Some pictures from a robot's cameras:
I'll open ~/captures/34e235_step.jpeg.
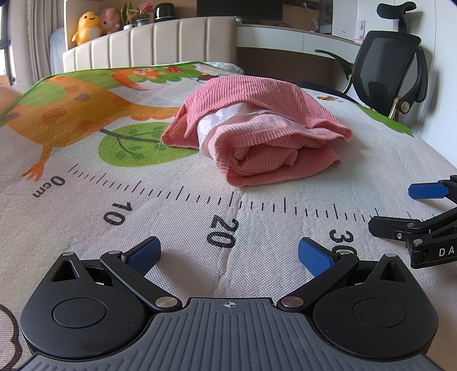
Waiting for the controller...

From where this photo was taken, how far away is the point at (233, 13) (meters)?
That's 1.351 m.
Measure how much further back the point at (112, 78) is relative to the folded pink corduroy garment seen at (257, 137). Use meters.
Just about 0.241 m.
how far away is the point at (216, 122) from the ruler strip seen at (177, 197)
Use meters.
Roughly 0.080 m.
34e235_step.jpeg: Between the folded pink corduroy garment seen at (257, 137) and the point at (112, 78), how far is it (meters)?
Approximately 0.456 m.
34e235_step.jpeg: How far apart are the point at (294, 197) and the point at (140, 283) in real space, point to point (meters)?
I get 0.158 m.
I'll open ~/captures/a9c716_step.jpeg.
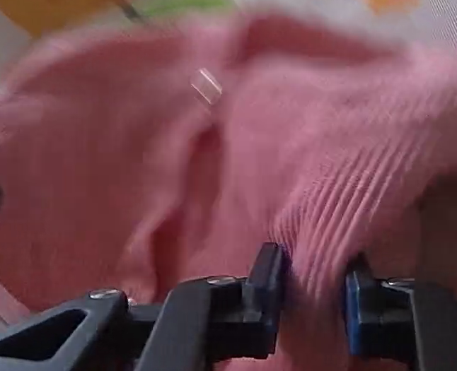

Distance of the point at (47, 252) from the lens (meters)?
Roughly 0.170 m.
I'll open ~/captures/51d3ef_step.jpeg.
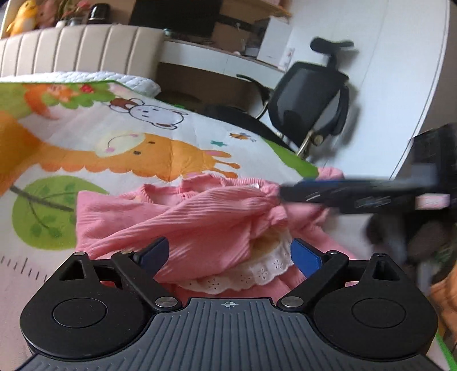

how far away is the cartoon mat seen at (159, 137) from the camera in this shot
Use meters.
Depth: 0.451 m.
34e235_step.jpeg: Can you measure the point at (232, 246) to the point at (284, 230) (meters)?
Roughly 0.043 m.
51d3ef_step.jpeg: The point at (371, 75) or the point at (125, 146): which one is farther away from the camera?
The point at (371, 75) is more distant.
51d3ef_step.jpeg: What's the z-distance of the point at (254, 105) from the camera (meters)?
1.685 m from the camera.
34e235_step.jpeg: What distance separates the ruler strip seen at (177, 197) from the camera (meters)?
Roughly 0.194 m.
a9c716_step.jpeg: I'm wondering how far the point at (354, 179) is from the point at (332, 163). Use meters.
Estimated: 0.007 m.
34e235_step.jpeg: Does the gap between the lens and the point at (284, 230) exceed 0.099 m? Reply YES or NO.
YES.
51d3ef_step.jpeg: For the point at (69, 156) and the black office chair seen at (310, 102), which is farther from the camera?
Farther: the black office chair seen at (310, 102)
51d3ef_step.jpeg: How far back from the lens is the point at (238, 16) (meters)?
That's 1.445 m.
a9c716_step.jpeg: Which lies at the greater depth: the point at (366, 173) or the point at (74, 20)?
My answer is the point at (74, 20).
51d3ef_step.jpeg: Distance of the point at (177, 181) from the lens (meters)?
Roughly 0.336 m.
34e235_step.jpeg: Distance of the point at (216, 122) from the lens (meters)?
It's about 0.199 m away.
